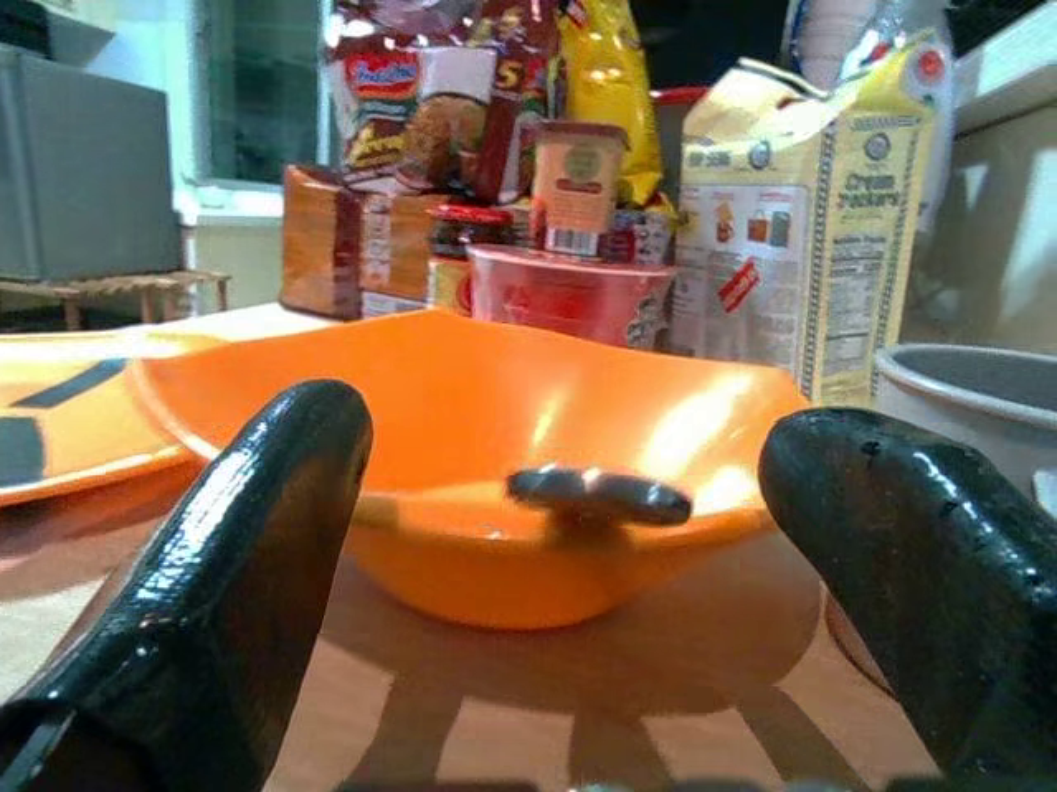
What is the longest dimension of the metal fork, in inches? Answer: 1.1 inches.
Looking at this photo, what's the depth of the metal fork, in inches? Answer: 3.5 inches.
